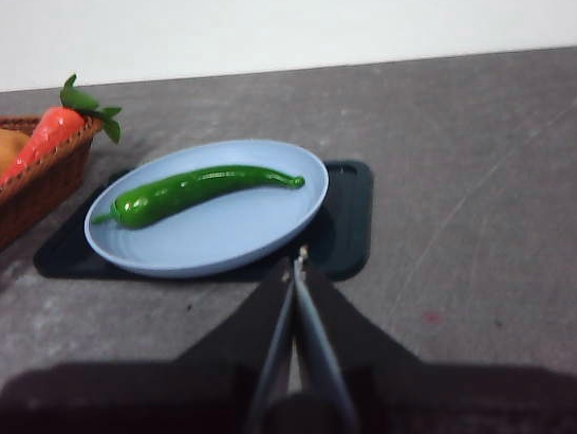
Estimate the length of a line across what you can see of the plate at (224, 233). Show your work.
True size ≈ 19.2 cm
Edges: (88, 243), (327, 175)
Size in the image = √((327 - 88)² + (243 - 175)²) = 248 px
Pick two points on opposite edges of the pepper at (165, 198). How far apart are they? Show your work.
True size ≈ 15.6 cm
Edges: (94, 217), (276, 171)
Size in the image = √((276 - 94)² + (217 - 171)²) = 188 px
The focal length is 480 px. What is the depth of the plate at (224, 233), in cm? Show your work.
Depth = focal length · true size / size in the image = 480 · 19.2 / 248 = 37.2 cm
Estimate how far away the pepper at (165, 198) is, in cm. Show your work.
Depth = focal length · true size / size in the image = 480 · 15.6 / 188 = 39.8 cm
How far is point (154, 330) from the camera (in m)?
0.311
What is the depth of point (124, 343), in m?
0.305
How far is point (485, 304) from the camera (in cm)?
29.3
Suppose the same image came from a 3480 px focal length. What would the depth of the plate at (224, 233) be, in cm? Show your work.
Depth = focal length · true size / size in the image = 3480 · 19.2 / 248 = 269.4 cm
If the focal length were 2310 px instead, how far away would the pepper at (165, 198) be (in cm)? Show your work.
Depth = focal length · true size / size in the image = 2310 · 15.6 / 188 = 191.7 cm
